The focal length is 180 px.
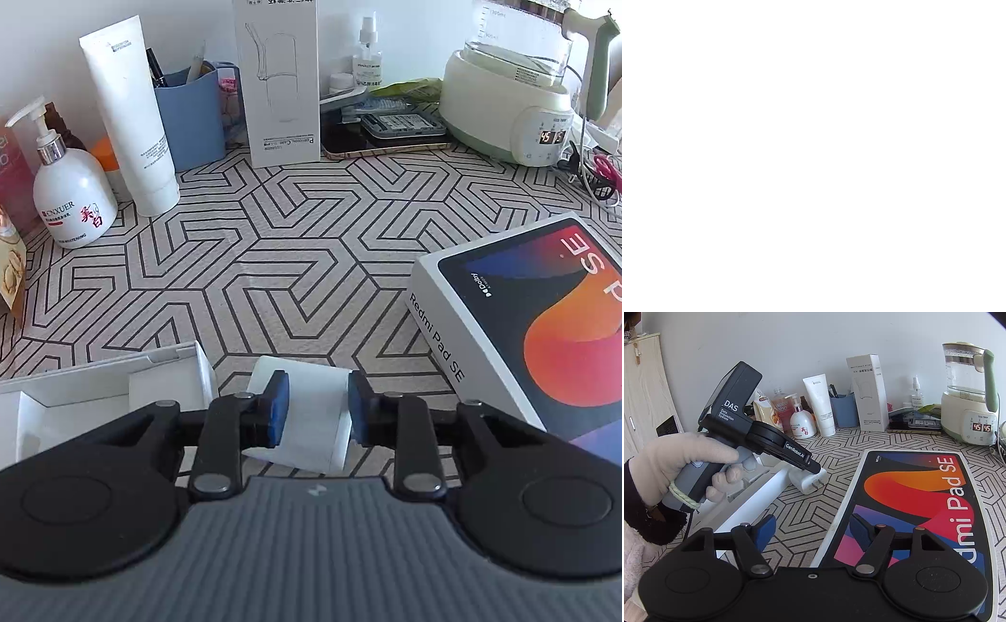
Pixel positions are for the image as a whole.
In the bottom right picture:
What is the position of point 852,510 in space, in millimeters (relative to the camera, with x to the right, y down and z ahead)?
(45, 37, 195)

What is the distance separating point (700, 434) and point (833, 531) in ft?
0.606

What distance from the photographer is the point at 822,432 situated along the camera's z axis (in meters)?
0.530

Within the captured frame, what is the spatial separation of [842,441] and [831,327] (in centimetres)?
40.1

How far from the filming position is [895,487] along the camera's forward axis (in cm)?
20.6

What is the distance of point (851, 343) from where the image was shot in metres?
0.444

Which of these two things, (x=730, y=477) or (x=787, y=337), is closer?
(x=730, y=477)

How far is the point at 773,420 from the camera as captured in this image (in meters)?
0.525

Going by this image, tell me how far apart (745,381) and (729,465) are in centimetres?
10.3

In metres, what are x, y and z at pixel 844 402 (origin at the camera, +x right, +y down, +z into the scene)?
(0.100, -0.231, 0.502)

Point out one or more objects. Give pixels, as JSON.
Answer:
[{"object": "plug prongs", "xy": [818, 484]}]

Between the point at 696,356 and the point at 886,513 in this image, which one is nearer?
the point at 886,513

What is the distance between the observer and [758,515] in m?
0.295

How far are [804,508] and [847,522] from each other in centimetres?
11.5

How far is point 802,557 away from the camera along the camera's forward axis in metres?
0.206

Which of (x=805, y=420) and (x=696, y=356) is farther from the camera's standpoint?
(x=696, y=356)

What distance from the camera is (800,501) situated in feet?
0.993

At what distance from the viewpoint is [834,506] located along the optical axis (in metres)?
0.270
